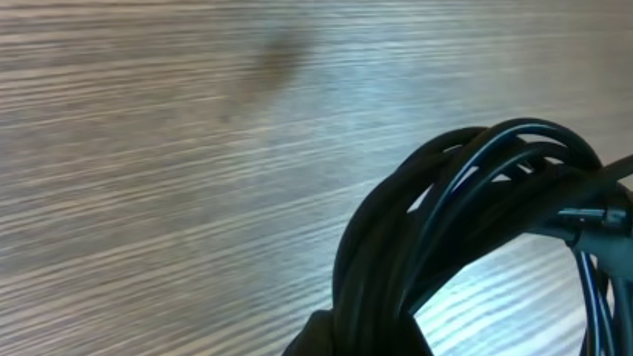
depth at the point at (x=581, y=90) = 12.3 inches
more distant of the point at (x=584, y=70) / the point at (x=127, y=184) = the point at (x=584, y=70)
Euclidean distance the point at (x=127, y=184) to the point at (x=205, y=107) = 1.6 inches
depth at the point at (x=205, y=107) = 7.6 inches
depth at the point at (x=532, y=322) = 12.9 inches
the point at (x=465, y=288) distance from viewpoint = 11.3 inches
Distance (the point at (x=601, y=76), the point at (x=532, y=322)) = 6.9 inches
